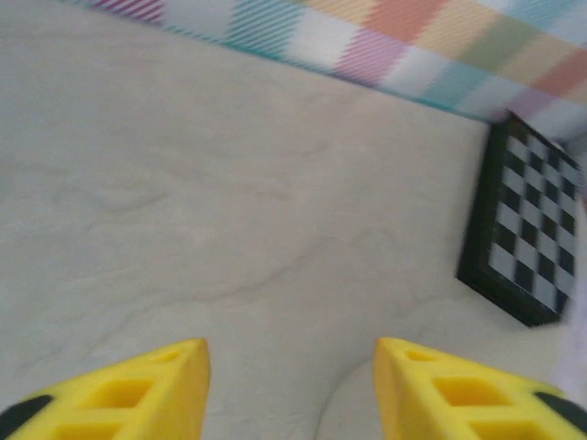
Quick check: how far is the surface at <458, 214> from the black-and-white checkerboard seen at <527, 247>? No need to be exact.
11 cm

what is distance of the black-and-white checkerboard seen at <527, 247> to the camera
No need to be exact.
53 cm

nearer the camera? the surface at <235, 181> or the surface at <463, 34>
the surface at <235, 181>

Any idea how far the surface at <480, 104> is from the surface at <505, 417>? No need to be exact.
74 cm

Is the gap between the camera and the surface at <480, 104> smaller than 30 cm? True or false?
false

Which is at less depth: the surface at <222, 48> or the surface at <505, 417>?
the surface at <505, 417>

